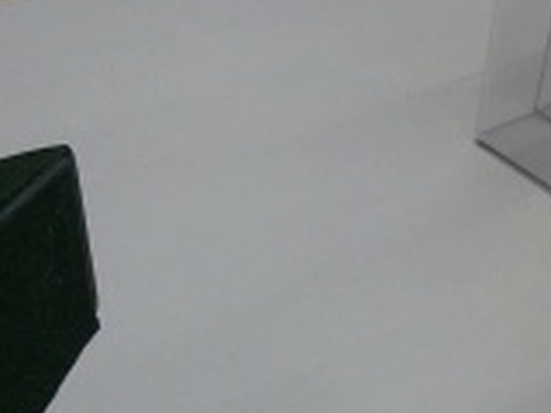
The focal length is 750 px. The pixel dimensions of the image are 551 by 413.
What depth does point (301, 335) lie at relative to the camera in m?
0.244

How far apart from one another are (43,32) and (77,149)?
12.0 cm

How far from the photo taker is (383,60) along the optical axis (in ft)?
1.300

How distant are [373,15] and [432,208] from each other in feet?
0.610

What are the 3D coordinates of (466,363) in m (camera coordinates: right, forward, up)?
(0.061, 0.230, -0.050)

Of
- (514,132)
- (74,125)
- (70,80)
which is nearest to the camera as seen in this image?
(514,132)

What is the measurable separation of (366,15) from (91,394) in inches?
11.45

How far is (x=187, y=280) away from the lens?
26.7 cm

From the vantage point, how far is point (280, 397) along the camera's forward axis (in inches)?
8.82

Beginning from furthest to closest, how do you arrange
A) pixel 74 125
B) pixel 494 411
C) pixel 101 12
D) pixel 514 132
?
pixel 101 12 > pixel 74 125 > pixel 514 132 > pixel 494 411

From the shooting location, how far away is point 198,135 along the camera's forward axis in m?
0.340

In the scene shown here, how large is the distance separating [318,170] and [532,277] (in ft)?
0.334

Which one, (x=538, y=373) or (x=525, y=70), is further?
(x=525, y=70)

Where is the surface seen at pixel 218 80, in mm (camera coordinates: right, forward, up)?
(-27, 380, 62)

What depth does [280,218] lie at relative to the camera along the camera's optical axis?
29.3 centimetres

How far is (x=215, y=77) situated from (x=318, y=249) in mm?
139

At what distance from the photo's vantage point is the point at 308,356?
9.31 inches

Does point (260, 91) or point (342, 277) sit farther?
point (260, 91)

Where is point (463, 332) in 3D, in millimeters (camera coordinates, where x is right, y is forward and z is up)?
(62, 241, -42)

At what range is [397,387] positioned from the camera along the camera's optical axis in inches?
8.84

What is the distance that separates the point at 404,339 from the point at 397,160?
10.4cm

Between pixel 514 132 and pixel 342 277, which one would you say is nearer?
pixel 342 277

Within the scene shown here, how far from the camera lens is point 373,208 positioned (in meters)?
0.295
